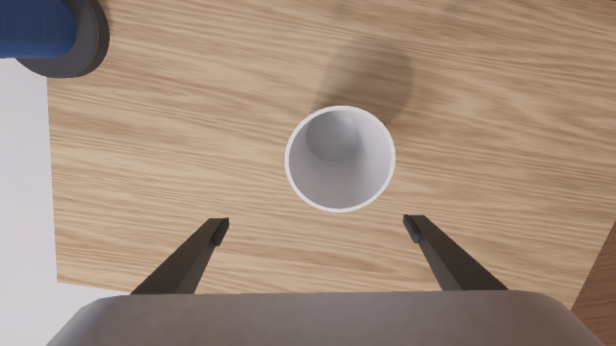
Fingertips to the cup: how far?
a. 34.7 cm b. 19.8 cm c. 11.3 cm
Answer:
b.
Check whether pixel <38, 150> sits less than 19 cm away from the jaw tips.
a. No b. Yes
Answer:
a.
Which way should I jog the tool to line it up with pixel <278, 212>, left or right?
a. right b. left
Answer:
b.
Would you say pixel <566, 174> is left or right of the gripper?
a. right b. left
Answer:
a.
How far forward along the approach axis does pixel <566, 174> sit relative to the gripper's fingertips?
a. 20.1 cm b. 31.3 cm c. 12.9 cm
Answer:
a.
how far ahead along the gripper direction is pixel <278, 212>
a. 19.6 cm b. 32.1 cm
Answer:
a.
